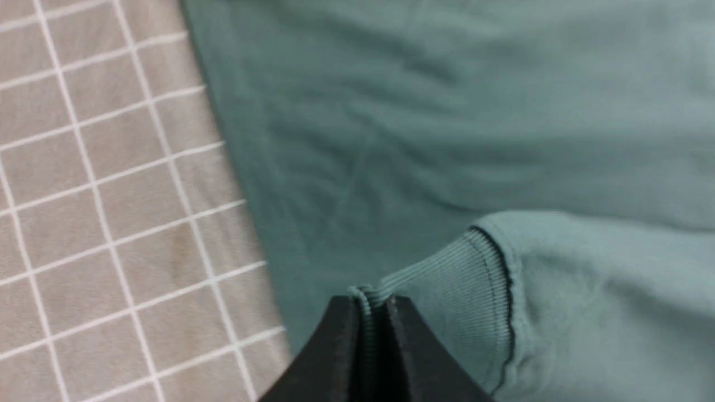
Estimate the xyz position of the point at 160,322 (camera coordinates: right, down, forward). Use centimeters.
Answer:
(-11.5, 6.7, 29.3)

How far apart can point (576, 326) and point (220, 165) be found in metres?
0.236

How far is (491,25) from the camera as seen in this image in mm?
343

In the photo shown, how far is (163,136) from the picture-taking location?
12.41 inches

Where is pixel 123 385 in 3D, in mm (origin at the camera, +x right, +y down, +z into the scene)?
(-133, 100, 285)

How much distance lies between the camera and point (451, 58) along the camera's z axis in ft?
1.107

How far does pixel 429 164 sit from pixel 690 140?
0.572 ft

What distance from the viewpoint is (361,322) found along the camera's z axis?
0.107 meters

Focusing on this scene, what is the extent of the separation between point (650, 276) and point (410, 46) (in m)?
0.209

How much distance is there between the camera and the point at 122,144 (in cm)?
31.2

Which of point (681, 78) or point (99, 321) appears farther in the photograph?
point (681, 78)

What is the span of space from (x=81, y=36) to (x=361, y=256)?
22.8 cm

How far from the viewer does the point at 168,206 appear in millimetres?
306

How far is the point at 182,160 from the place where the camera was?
1.027ft

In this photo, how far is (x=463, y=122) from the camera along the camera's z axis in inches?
12.94

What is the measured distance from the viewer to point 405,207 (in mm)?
316

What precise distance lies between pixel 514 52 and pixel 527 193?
98 millimetres

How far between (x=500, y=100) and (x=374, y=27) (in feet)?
0.319

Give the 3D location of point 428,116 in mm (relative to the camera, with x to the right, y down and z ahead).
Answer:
(45, -59, 329)
